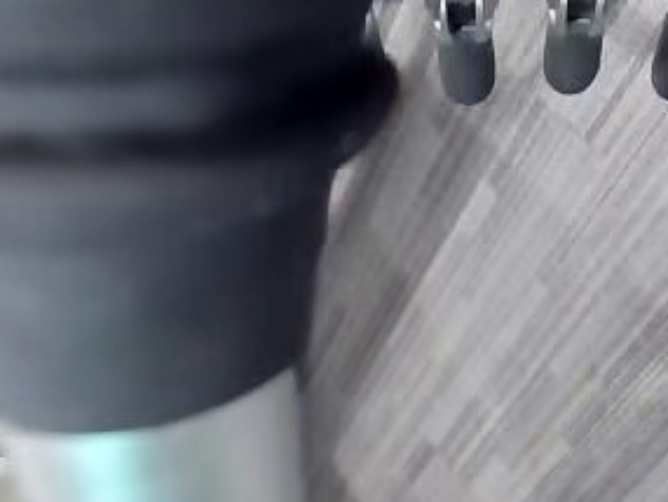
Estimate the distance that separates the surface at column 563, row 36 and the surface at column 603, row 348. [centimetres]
My estimate is 62.7 cm.
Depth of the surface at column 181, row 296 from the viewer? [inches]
Its depth is about 2.5 in.
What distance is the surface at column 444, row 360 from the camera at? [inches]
Approximately 35.3 in.
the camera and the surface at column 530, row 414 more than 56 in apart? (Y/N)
N
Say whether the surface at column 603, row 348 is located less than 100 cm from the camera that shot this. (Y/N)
Y
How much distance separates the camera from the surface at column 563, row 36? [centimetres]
Somewhere near 15.4 cm.
